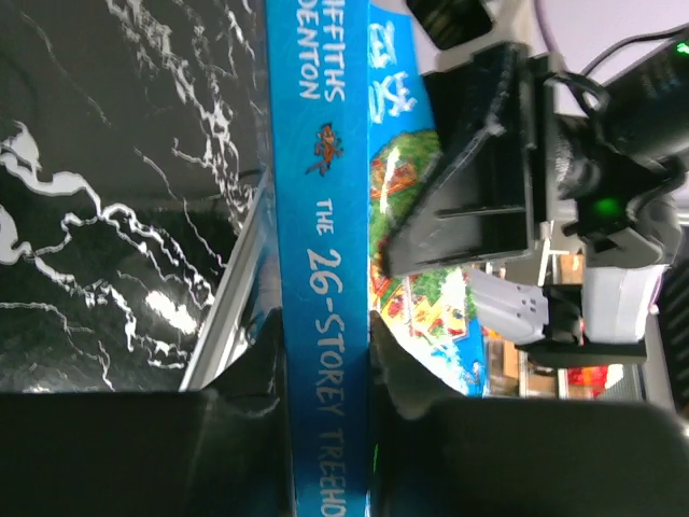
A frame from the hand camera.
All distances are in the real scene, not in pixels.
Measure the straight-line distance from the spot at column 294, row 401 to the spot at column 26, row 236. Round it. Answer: 21 cm.
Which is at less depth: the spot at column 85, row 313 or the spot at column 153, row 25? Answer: The spot at column 85, row 313.
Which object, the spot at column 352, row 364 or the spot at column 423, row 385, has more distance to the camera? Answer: The spot at column 352, row 364.
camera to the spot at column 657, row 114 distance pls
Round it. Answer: 22 cm.
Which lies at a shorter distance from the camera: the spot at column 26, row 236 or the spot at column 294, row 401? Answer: The spot at column 294, row 401.
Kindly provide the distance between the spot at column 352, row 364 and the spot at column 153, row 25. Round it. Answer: 30 cm.
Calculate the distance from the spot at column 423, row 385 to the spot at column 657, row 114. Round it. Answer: 23 cm.
